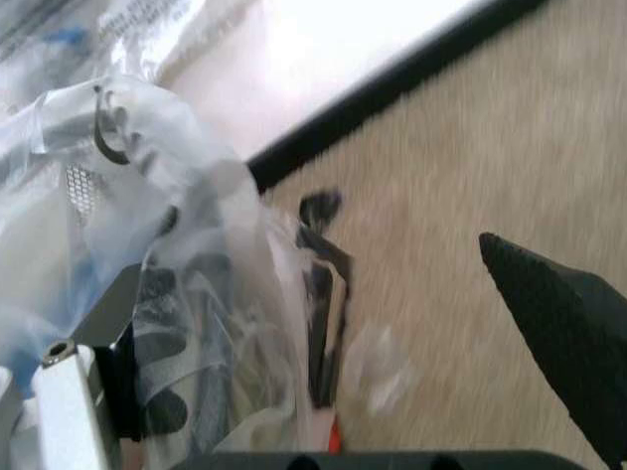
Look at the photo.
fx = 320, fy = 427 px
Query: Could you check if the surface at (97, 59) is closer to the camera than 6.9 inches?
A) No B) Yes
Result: A)
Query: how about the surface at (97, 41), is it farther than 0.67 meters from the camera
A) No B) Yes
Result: A)
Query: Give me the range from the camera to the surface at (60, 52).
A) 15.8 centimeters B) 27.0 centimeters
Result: B)
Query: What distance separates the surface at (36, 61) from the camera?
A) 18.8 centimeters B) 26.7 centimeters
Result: B)
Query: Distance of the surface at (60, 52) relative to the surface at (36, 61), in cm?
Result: 1.9 centimeters.
